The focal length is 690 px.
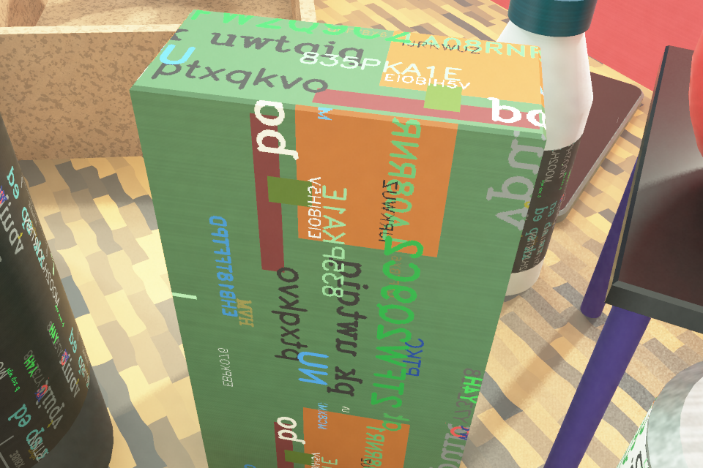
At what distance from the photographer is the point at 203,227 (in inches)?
6.62

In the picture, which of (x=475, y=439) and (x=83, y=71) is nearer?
(x=475, y=439)

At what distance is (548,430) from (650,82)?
2.328ft

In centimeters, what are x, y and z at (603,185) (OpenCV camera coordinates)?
(14.0, -2.7, 38.6)

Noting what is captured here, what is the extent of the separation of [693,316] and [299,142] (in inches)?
3.72

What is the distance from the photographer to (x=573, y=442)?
21.0 centimetres

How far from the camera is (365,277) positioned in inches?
6.70

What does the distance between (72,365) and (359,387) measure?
9.0 cm

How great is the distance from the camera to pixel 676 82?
22.4 cm

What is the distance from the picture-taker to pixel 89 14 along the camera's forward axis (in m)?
0.515

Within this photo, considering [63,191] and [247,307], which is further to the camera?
[63,191]

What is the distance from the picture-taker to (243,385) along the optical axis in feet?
0.690

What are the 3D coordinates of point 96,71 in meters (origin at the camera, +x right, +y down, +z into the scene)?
(-0.130, -0.083, 0.354)

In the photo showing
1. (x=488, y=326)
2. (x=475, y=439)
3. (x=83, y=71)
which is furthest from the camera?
(x=83, y=71)

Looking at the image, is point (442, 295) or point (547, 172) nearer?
point (442, 295)

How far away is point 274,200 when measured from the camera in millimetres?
159

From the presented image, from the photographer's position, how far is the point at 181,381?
28.1 centimetres

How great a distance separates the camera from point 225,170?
0.508 ft

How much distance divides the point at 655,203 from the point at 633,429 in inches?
5.11

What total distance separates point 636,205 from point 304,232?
85 millimetres

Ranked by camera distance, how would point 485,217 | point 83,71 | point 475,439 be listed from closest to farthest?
1. point 485,217
2. point 475,439
3. point 83,71

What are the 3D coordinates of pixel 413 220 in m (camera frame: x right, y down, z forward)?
(0.014, -0.003, 0.155)

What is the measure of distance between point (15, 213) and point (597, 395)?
162mm
